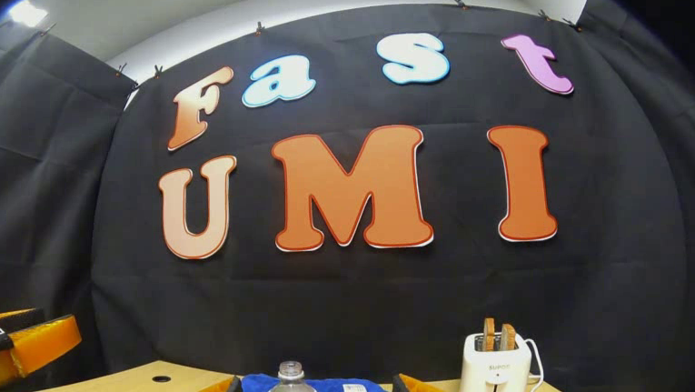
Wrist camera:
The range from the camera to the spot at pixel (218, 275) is 66.2cm.
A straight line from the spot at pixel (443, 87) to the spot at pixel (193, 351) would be 104.8cm long.
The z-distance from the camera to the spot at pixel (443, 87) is 67.8cm.
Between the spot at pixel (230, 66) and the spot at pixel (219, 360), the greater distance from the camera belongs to the spot at pixel (230, 66).
